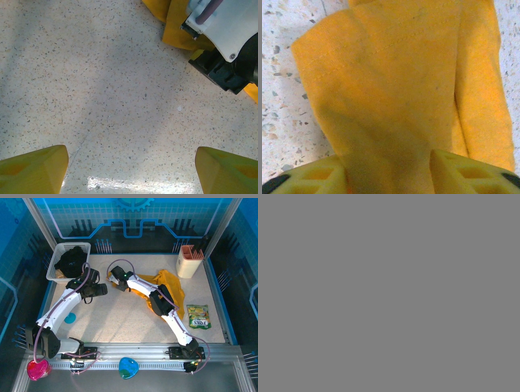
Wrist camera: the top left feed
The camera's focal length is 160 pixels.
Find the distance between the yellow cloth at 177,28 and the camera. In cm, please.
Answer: Around 25.0 cm.
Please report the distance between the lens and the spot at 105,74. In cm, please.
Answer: 25.3 cm.
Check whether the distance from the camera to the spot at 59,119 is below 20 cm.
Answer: No
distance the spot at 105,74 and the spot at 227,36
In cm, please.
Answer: I get 17.0 cm.
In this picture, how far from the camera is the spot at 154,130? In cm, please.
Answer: Maybe 26.1 cm.
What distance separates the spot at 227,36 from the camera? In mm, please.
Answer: The spot at 227,36 sits about 156 mm away.
